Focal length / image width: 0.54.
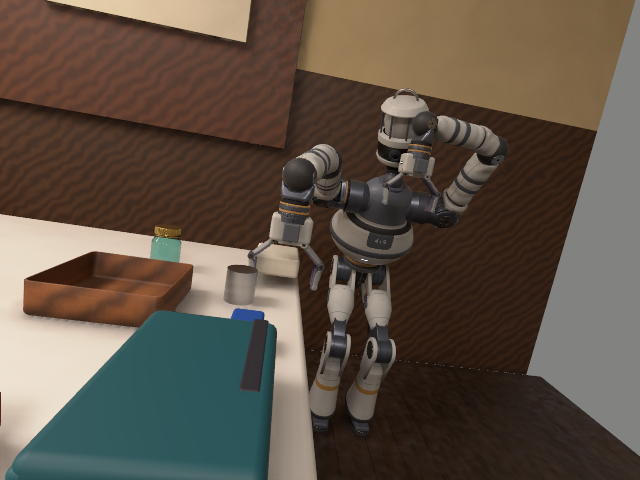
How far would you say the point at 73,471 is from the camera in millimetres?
192

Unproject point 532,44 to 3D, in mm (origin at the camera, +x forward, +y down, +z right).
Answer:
(1874, -1027, 1116)

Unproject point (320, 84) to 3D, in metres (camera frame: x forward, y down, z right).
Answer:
(1.817, -0.792, 0.003)

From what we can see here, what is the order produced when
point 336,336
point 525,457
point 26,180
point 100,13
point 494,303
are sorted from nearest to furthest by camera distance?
1. point 336,336
2. point 525,457
3. point 100,13
4. point 26,180
5. point 494,303

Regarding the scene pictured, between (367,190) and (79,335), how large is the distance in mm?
953

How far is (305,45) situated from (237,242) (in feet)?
3.484

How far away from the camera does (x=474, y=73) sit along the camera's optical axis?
1.875m

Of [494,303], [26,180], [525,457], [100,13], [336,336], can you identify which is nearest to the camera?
[336,336]

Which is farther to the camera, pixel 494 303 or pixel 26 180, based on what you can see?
pixel 494 303

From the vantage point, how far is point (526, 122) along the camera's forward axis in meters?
1.948

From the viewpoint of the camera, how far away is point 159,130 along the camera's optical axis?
178.9 cm

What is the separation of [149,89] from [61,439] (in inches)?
72.91

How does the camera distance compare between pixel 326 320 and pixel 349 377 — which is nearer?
pixel 349 377

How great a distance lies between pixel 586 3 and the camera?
1.860m

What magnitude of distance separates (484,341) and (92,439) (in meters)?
2.325

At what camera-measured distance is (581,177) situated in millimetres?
2035

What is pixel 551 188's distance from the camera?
2.031 m

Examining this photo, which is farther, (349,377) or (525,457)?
(349,377)

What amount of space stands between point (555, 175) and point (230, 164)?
1.805 metres

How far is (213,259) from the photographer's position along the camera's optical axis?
2.973ft

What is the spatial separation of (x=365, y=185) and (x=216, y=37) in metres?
1.099

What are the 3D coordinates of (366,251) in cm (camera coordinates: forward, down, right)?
(131.0, 4.2, 17.1)

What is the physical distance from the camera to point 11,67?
1646 mm
